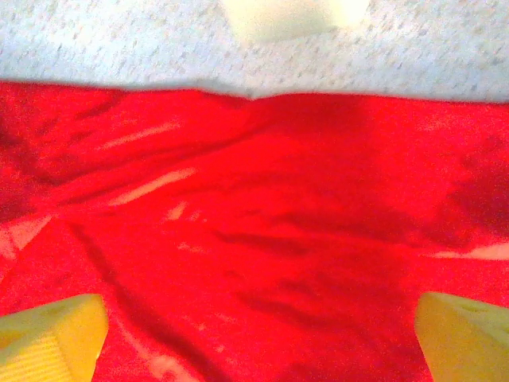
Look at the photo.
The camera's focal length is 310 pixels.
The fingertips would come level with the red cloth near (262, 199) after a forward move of 151mm.
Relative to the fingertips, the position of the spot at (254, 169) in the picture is higher.
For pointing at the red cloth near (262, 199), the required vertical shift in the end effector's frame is down.
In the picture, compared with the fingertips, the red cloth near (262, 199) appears higher.
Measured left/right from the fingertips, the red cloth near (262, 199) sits 3mm to the right.
